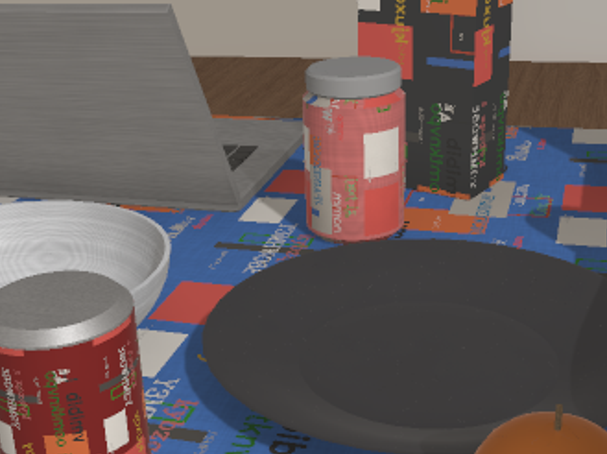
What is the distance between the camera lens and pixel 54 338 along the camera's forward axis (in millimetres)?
306

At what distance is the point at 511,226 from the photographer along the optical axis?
0.725 meters

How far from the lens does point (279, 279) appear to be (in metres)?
0.607

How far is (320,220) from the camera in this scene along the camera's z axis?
701mm

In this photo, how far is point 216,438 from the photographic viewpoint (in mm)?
485

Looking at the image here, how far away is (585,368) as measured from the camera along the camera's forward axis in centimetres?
52.1

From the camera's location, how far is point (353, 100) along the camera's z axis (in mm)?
662

